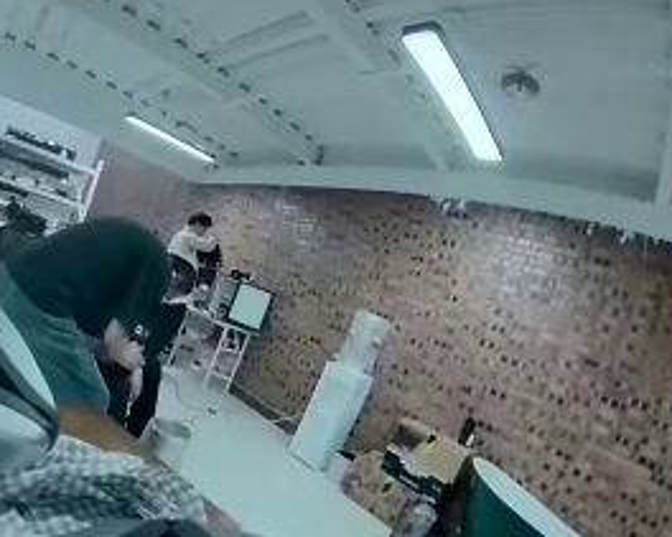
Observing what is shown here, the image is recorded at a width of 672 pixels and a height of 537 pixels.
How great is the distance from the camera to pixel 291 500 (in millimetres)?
1947

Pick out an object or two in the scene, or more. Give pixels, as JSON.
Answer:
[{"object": "pillowcase", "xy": [36, 502]}]

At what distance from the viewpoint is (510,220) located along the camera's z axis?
3.075 m

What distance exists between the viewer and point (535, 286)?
2.838m

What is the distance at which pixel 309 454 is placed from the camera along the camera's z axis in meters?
2.558

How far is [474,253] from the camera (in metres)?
3.106

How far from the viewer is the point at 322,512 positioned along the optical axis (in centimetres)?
195.3

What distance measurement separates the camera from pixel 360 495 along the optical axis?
236.4cm

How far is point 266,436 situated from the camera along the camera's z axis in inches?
105.63

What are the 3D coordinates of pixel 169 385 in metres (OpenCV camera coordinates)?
(-1.311, 0.956, 2.852)

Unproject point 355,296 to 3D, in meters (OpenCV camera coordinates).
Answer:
(0.166, 0.235, 3.443)
